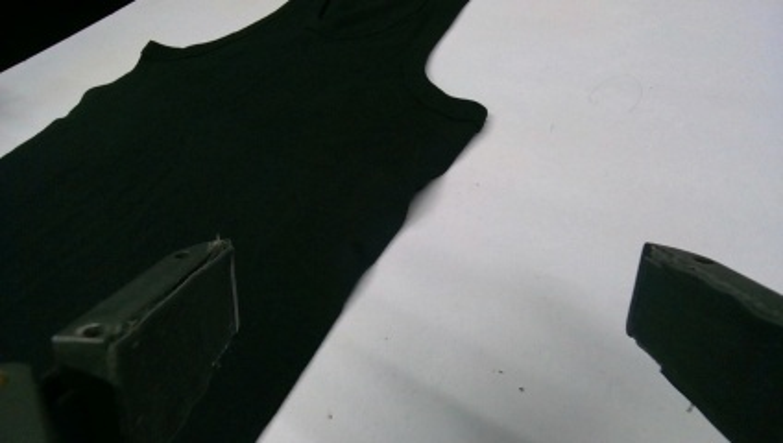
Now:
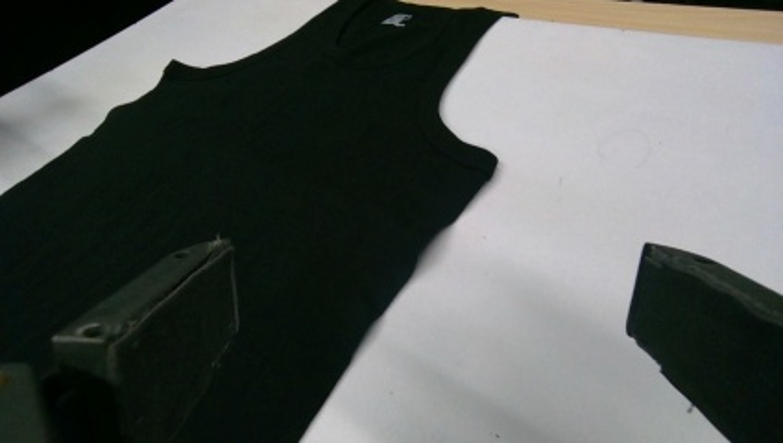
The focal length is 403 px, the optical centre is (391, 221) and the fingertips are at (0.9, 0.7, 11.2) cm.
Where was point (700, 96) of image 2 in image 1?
[691, 44]
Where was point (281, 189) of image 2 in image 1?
[265, 151]
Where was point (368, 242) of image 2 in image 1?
[357, 195]
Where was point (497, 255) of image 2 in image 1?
[492, 199]
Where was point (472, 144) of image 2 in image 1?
[460, 97]
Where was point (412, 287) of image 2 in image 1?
[405, 234]
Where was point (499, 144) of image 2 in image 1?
[488, 95]
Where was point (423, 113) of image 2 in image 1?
[410, 74]
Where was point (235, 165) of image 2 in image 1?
[217, 133]
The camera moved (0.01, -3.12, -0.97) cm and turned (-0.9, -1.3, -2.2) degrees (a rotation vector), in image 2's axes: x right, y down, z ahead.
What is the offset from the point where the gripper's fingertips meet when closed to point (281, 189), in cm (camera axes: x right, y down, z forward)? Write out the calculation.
Match in image 1: (265, 151)
Lens distortion: small
With the camera's turn undone = (265, 151) rotated by (0.9, 1.3, 2.2) degrees = (277, 140)
Shift in y = 140 - 189 = -49 px
Pixels from centre = 140 - 221 = -81 px
Depth = (focal length · move down - pixels from centre · move ahead) / shift = (403 · (-3.12) - (-81) · (-0.97)) / (-49) = (-1257.36 - 78.57) / (-49) = -1335.93 / (-49) = 27.3 cm
Right of the camera = (x - centre x) · depth / focal length = (281 - 391) · 27.3 / 403 = -7.5 cm
Down from the camera = (y - centre y) · depth / focal length = (189 - 221) · 27.3 / 403 = -2.2 cm
Offset = (right, down, depth) - fingertips = (-7.5, -2.2, 27.3) - (0.9, 0.7, 11.2) = (-8.4, -2.9, 16.1) cm
If I closed now, would that point be between the fingertips? no
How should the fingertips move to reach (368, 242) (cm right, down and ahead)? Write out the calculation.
Match in image 1: (357, 195)
Lens distortion: small
With the camera's turn undone = (357, 195) rotated by (0.9, 1.3, 2.2) degrees = (367, 188)
Shift in y = 188 - 242 = -54 px
Pixels from centre = 188 - 221 = -33 px
Depth = (focal length · move down - pixels from centre · move ahead) / shift = (403 · (-3.12) - (-33) · (-0.97)) / (-54) = (-1257.36 - 32.01) / (-54) = -1289.37 / (-54) = 23.9 cm
Right of the camera = (x - centre x) · depth / focal length = (368 - 391) · 23.9 / 403 = -1.4 cm
Down from the camera = (y - centre y) · depth / focal length = (242 - 221) · 23.9 / 403 = 1.2 cm
Offset = (right, down, depth) - fingertips = (-1.4, 1.2, 23.9) - (0.9, 0.7, 11.2) = (-2.3, 0.5, 12.7) cm
If I closed now, would that point be between the fingertips? no
